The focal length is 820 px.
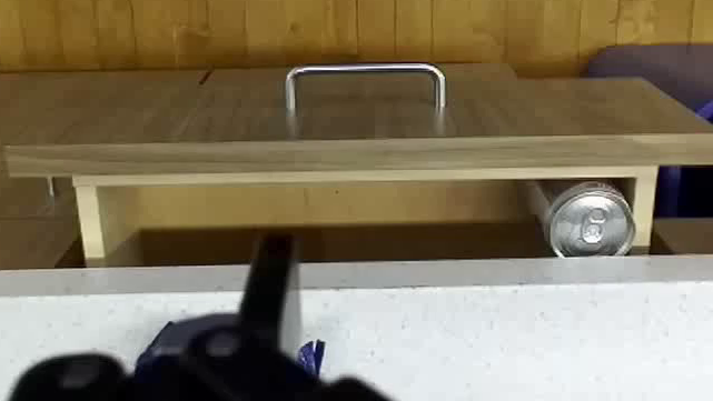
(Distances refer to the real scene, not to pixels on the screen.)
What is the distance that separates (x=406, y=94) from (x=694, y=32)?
83.1 cm

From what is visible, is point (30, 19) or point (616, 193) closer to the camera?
point (616, 193)

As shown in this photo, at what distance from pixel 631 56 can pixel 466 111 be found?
0.709 metres

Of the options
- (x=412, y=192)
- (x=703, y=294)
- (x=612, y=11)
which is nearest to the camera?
(x=703, y=294)

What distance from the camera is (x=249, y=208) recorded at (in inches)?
23.88

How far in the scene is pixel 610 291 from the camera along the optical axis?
1.531 feet

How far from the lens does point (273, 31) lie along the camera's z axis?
1231 mm

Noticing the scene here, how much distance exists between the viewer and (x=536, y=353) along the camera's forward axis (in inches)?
18.82

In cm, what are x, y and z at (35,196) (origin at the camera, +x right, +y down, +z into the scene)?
(-27.3, -0.4, 69.5)

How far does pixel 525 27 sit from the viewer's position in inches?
48.42

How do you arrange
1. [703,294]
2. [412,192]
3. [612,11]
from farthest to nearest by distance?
[612,11]
[412,192]
[703,294]

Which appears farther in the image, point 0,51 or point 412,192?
point 0,51

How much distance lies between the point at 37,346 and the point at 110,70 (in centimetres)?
84.1

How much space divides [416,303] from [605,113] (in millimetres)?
183

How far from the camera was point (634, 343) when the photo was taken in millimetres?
476

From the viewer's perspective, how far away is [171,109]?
0.547 metres

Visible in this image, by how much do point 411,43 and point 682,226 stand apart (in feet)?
2.310

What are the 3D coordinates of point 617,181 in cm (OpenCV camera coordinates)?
(16.8, -1.2, 52.3)

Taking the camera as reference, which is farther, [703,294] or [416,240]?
[416,240]

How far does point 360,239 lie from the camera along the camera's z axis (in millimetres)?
616

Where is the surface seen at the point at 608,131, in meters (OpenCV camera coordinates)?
(0.154, -0.042, 0.494)

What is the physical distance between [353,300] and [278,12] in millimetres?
837

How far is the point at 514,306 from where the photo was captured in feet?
1.533
